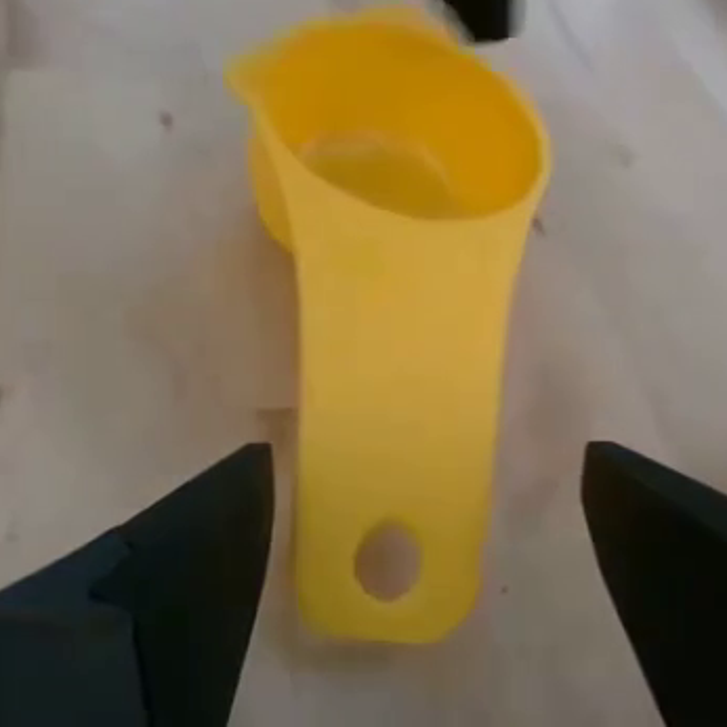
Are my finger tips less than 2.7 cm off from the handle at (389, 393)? yep
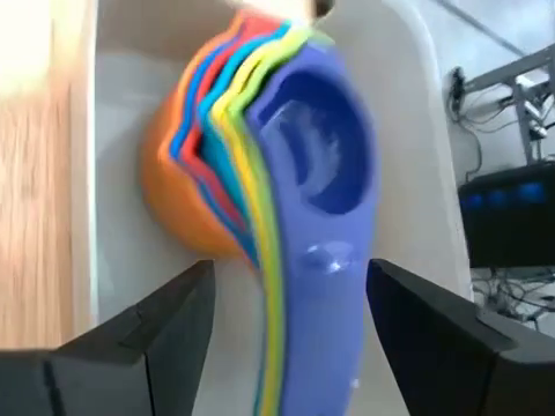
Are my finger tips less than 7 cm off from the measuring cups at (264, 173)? yep
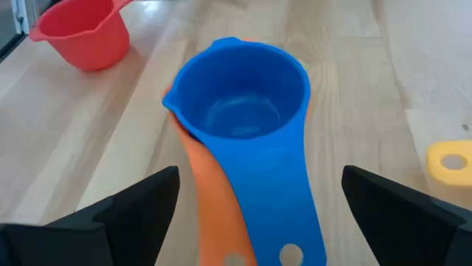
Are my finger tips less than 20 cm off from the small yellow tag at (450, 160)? yep
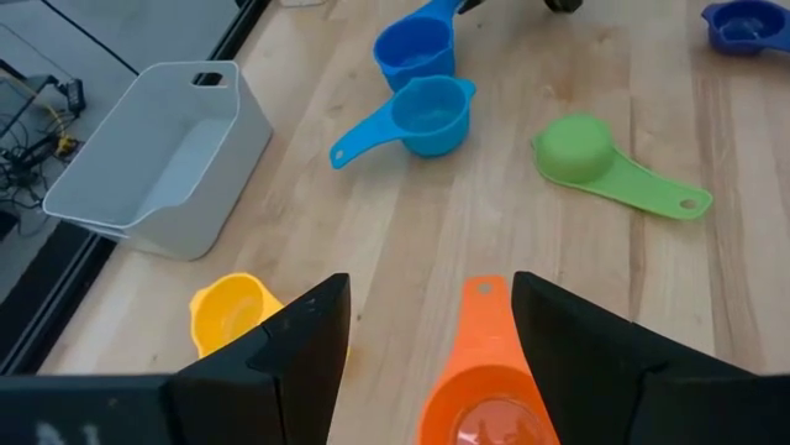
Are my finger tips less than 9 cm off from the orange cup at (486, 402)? nope
